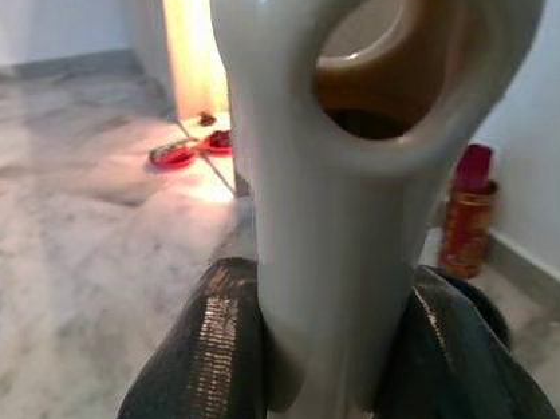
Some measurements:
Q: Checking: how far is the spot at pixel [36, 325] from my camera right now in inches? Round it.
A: 47 inches
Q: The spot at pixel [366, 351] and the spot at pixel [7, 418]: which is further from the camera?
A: the spot at pixel [7, 418]
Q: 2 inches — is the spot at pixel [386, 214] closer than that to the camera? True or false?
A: false
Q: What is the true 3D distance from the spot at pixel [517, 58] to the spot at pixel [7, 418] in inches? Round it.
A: 44 inches
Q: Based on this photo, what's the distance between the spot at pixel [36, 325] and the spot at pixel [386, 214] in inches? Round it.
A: 50 inches
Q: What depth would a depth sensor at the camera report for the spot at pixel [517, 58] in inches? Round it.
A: 3 inches
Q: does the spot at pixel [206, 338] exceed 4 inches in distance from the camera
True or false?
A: false
